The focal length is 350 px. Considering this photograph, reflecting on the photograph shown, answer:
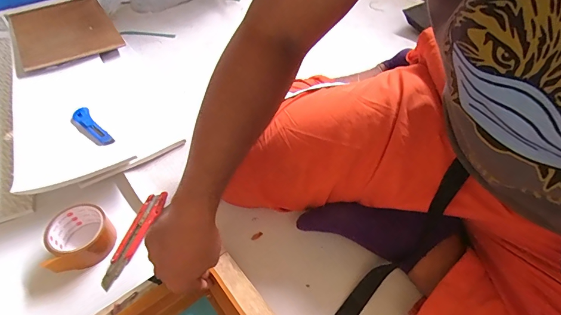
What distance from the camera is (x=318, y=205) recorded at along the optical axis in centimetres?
53.6

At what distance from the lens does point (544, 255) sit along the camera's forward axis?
39.9 cm

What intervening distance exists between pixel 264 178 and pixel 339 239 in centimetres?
16.4

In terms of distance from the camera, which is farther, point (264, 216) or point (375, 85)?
point (264, 216)

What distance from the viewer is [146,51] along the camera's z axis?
88.2 cm

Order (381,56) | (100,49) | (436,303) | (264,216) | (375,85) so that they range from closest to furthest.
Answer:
1. (436,303)
2. (375,85)
3. (264,216)
4. (100,49)
5. (381,56)

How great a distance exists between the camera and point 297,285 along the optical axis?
1.705 ft

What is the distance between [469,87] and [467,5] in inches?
3.19

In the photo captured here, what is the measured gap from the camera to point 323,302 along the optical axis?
19.78 inches

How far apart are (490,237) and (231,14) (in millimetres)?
869

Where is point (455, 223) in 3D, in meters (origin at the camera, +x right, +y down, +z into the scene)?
(0.245, 0.092, 0.489)

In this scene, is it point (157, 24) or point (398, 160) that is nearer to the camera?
point (398, 160)

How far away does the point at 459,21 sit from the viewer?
29.0 cm

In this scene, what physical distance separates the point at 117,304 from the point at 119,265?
0.253 feet

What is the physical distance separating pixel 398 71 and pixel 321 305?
358mm

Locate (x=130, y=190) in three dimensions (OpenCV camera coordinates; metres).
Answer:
(-0.284, 0.062, 0.664)

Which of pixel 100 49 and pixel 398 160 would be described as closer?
pixel 398 160

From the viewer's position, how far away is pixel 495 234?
1.404 ft

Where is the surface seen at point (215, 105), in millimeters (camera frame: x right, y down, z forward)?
(-73, -59, 394)

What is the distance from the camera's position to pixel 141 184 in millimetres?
633

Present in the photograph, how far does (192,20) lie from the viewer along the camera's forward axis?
989 millimetres

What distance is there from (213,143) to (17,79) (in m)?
0.626

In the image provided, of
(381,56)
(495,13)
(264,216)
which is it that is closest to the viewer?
(495,13)
